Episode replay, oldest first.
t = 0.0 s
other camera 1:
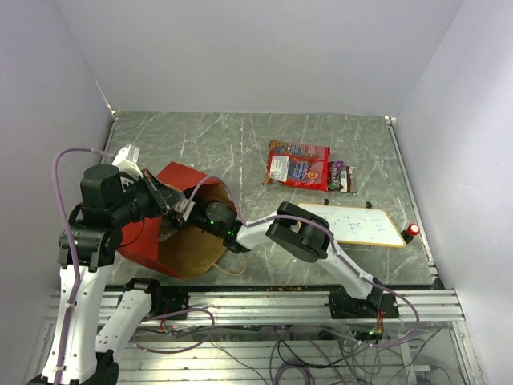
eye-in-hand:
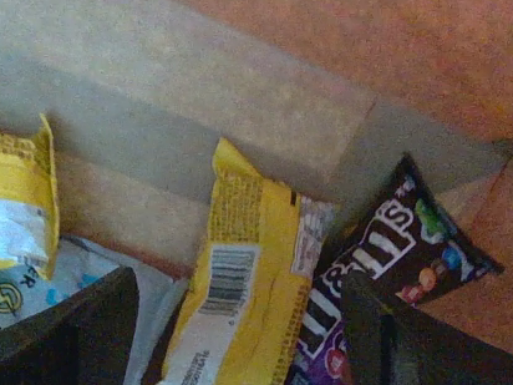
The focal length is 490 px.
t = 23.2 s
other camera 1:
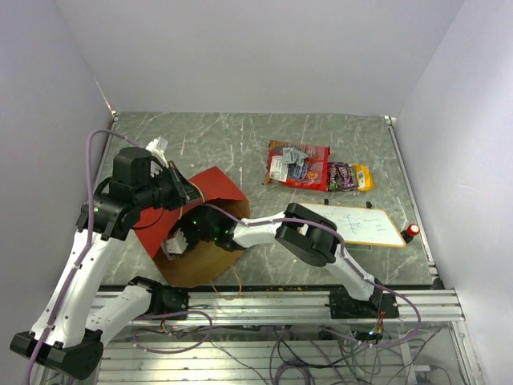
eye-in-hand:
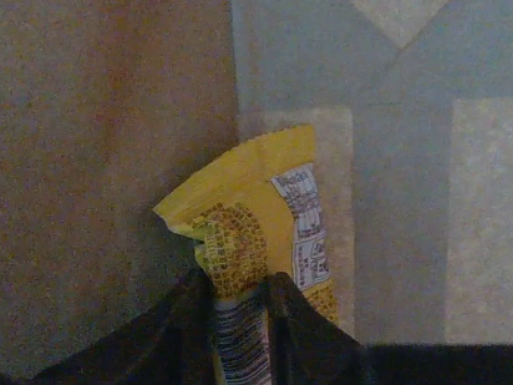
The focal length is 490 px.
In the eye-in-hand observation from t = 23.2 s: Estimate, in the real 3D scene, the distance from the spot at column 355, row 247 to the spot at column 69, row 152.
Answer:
It comes to 9.5 centimeters.
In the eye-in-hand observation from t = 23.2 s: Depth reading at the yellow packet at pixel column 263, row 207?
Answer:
It's about 14.2 centimeters away.
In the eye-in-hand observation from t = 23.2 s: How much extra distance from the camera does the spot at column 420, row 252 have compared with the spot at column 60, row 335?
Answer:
Depth difference is 4.4 centimeters.
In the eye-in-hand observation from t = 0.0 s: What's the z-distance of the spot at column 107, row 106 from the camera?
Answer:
Roughly 19.2 centimeters.
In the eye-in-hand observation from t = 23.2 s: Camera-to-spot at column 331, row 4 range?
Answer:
I'd say 14.6 centimeters.
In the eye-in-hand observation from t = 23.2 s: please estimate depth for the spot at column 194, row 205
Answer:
I'd say 13.2 centimeters.
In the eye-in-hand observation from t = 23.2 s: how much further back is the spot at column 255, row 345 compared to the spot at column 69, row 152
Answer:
That's about 2.2 centimeters.
